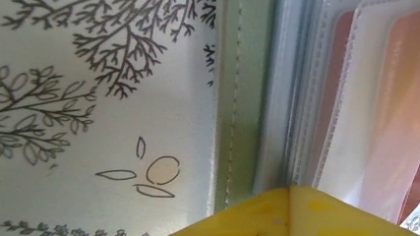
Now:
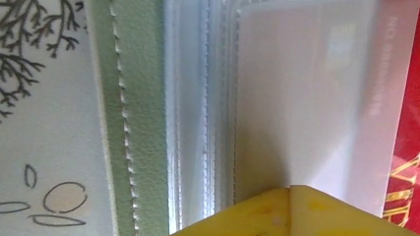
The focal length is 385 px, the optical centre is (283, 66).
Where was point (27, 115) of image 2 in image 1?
[147, 92]
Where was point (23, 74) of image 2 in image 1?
[150, 54]
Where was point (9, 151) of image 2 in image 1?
[129, 123]
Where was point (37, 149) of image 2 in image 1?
[150, 124]
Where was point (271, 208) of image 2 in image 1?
on the gripper
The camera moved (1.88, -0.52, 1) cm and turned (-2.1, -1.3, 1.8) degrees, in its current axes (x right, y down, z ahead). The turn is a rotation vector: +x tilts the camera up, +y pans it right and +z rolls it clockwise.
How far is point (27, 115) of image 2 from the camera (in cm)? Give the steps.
Same point in image 1: (147, 92)
Lens distortion: small
Corrected for the turn = (147, 92) rotated by (2.1, 1.3, -1.8) degrees = (158, 82)
Parallax in x = 158 − 27 = 131 px
Pixels from centre = 158 − 283 = -125 px
Depth = (focal length × move right − pixels from centre × move ahead) / parallax = (385 × 1.88 − (-125) × 1) / 131 = (723.8 − (-125)) / 131 = 848.8 / 131 = 6.5 cm
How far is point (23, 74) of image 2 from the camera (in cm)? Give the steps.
Same point in image 1: (150, 54)
Lens distortion: small
Corrected for the turn = (150, 54) rotated by (2.1, 1.3, -1.8) degrees = (159, 44)
Parallax in x = 159 − 23 = 136 px
Pixels from centre = 159 − 283 = -124 px
Depth = (focal length × move right − pixels from centre × move ahead) / parallax = (385 × 1.88 − (-124) × 1) / 136 = (723.8 − (-124)) / 136 = 847.8 / 136 = 6.2 cm
